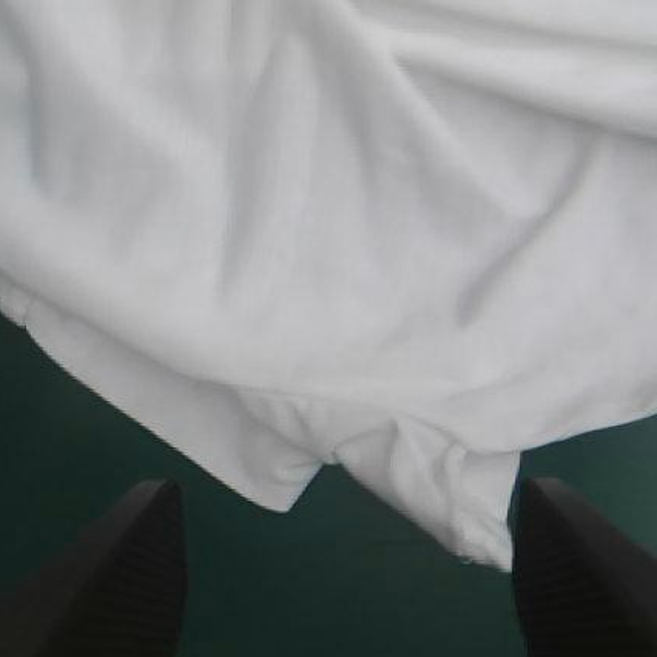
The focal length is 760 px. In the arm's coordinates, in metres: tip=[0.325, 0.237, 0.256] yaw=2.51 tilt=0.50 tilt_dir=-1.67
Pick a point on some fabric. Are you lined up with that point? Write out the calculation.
Fabric: at (409, 242)
Where the gripper would land: (451, 452)
Gap right in the image ≈ -0.017 m
Gap up in the image ≈ 0.077 m
Image right, in the arm's axes = (cos(yaw), sin(yaw)) = (cos(2.51), sin(2.51)) = (-0.807, 0.590)
Image up, in the arm's axes = (-sin(yaw), cos(yaw)) = (-0.590, -0.807)
Move = gap right * image right + gap up * image up = -0.017 * (-0.807, 0.590) + 0.077 * (-0.590, -0.807) = (-0.032, -0.072) m
Target = tip + move = (0.325, 0.237) + (-0.032, -0.072) = (0.293, 0.165) m
Distance to move = sqrt((-0.032)^2 + (-0.072)^2) = 0.079 m
Lined up (within 0.02 m)? 0.079 >= 0.02, so no
